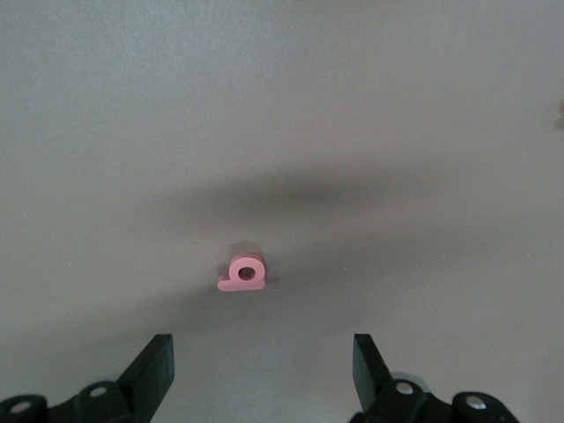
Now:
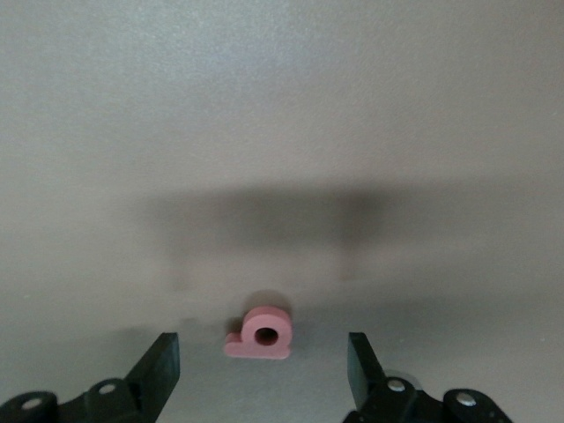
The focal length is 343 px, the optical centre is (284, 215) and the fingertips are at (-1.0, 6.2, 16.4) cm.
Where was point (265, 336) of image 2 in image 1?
[246, 273]
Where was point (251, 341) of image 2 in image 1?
[236, 278]
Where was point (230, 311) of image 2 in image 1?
[219, 259]
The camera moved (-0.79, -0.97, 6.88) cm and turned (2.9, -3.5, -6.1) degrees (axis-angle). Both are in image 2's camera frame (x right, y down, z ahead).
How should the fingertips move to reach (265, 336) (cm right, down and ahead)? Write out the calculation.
In image 1: (246, 273)
Lens distortion: small
Without the rotation = (246, 273) rotated by (-2.9, 3.5, 6.1) degrees = (260, 287)
Disparity in y = 287 - 336 = -49 px
Pixels from centre = 287 - 215 = 72 px
Depth = (focal length · move down - pixels from centre · move ahead) / disparity = (343 · (-0.97) - 72 · 6.88) / (-49) = (-332.71 - 495.36) / (-49) = -828.07 / (-49) = 16.9 cm
Right of the camera = (x - centre x) · depth / focal length = (265 - 284) · 16.9 / 343 = -0.9 cm
Down from the camera = (y - centre y) · depth / focal length = (336 - 215) · 16.9 / 343 = 6.0 cm
From the fingertips = (right, down, depth) - fingertips = (-0.9, 6.0, 16.9) - (-1.0, 6.2, 16.4) = (0.1, -0.2, 0.5) cm
Between the fingers? yes
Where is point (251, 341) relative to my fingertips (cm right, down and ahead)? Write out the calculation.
In image 1: (236, 278)
Lens distortion: small
Without the rotation = (236, 278) rotated by (-2.9, 3.5, 6.1) degrees = (249, 291)
Disparity in y = 291 - 341 = -50 px
Pixels from centre = 291 - 215 = 76 px
Depth = (focal length · move down - pixels from centre · move ahead) / disparity = (343 · (-0.97) - 76 · 6.88) / (-50) = (-332.71 - 522.88) / (-50) = -855.59 / (-50) = 17.1 cm
Right of the camera = (x - centre x) · depth / focal length = (251 - 284) · 17.1 / 343 = -1.6 cm
Down from the camera = (y - centre y) · depth / focal length = (341 - 215) · 17.1 / 343 = 6.3 cm
From the fingertips = (right, down, depth) - fingertips = (-1.6, 6.3, 17.1) - (-1.0, 6.2, 16.4) = (-0.6, 0.1, 0.7) cm
Between the fingers? maybe
